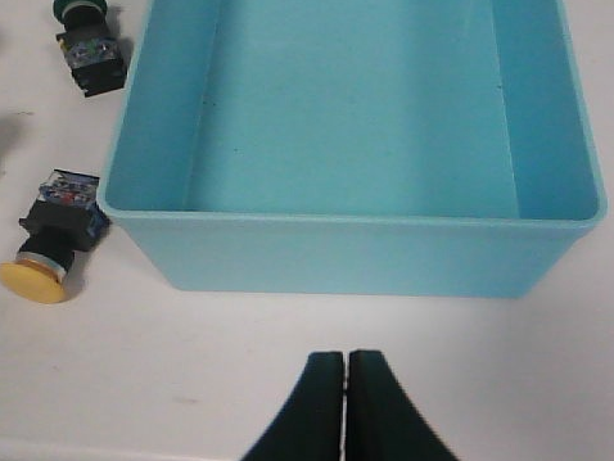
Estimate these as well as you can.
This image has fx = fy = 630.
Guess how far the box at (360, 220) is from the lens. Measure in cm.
29.0 cm

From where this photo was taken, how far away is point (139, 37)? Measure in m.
0.352 m

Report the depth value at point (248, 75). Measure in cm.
46.8 cm

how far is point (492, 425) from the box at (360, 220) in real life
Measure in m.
0.143 m

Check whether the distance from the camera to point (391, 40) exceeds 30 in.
no

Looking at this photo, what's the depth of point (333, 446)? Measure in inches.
3.3 in

